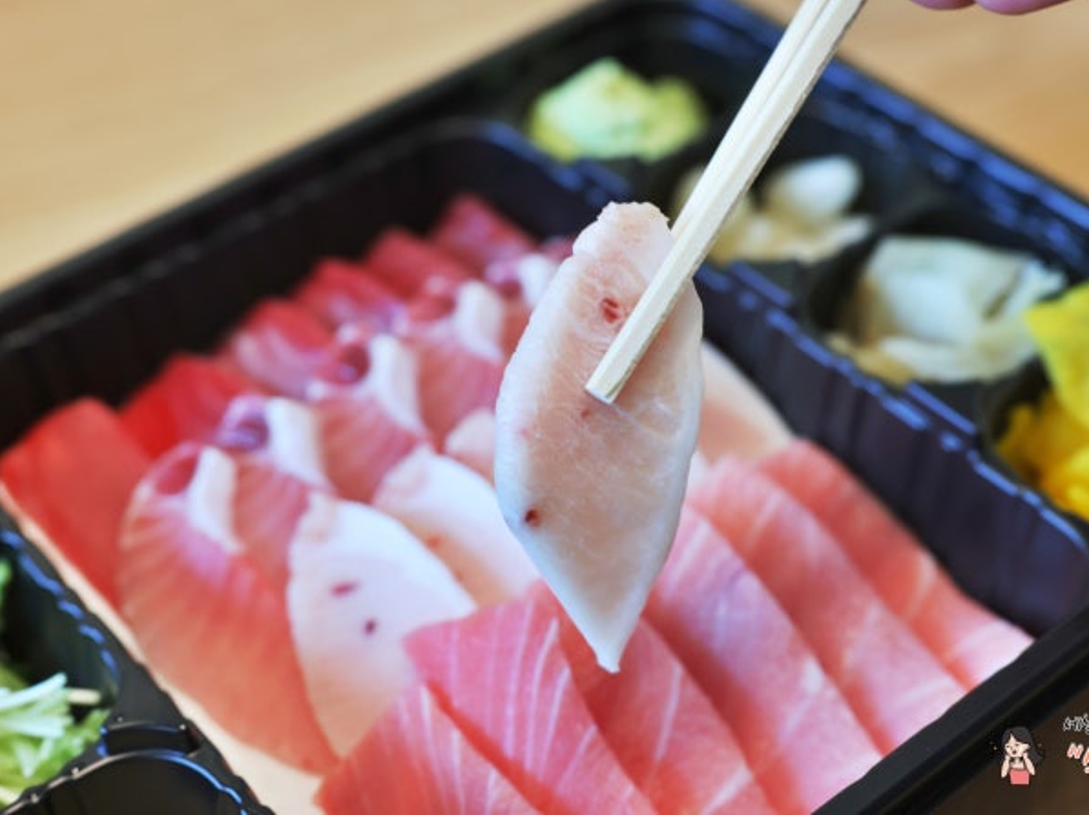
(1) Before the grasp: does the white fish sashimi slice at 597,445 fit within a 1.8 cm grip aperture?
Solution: no
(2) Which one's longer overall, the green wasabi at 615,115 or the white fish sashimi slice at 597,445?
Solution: It's the white fish sashimi slice.
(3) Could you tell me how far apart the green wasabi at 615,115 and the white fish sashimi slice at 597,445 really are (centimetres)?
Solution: Straight line: 15.9 cm.
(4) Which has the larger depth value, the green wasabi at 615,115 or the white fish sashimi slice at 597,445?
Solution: That's the green wasabi.
